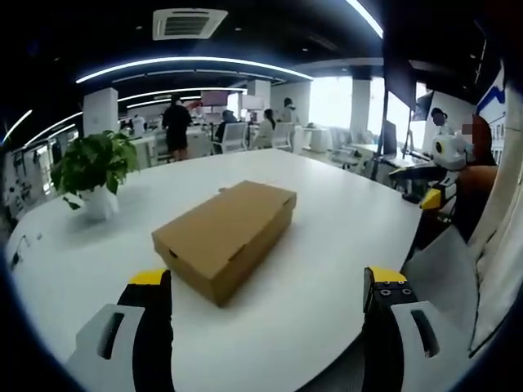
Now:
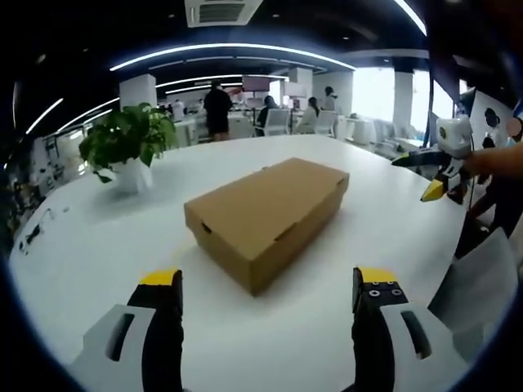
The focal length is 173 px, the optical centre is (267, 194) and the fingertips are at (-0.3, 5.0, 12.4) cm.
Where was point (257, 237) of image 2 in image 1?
[215, 257]
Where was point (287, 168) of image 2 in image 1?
[240, 192]
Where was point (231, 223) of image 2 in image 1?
[193, 248]
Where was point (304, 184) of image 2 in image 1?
[254, 208]
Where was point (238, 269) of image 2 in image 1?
[202, 286]
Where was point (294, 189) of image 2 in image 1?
[245, 213]
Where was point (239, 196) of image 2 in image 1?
[197, 223]
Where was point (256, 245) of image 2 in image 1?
[214, 265]
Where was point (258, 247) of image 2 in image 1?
[216, 266]
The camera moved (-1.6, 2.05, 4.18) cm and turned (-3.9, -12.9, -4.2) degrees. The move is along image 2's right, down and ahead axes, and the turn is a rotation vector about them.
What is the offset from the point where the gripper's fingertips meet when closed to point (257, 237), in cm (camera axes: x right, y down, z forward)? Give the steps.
Same point in image 1: (215, 257)
Lens distortion: small
With the camera's turn undone = (215, 257) rotated by (3.9, 12.9, 4.2) degrees = (252, 239)
Disparity in x = 252 − 257 = -5 px, too small to triangulate
Depth ≈ 19.0 cm
Right of the camera = (x − centre x) × depth / focal length = (257 − 267) × 19.0 / 173 = -1.1 cm
Down from the camera = (y − centre y) × depth / focal length = (237 − 194) × 19.0 / 173 = 4.7 cm
Offset = (right, down, depth) − fingertips = (-1.1, 4.7, 19.0) − (-0.3, 5.0, 12.4) = (-0.8, -0.3, 6.6) cm
Between the fingers? no
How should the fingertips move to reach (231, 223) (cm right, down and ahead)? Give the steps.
Same point in image 1: (193, 248)
Lens distortion: small
With the camera's turn undone = (193, 248) rotated by (3.9, 12.9, 4.2) degrees = (234, 228)
Disparity in y = 228 − 223 = 5 px, too small to triangulate
Depth ≈ 21.1 cm
Right of the camera = (x − centre x) × depth / focal length = (231 − 267) × 21.1 / 173 = -4.4 cm
Down from the camera = (y − centre y) × depth / focal length = (223 − 194) × 21.1 / 173 = 3.5 cm
Offset = (right, down, depth) − fingertips = (-4.4, 3.5, 21.1) − (-0.3, 5.0, 12.4) = (-4.1, -1.5, 8.7) cm
Between the fingers? no
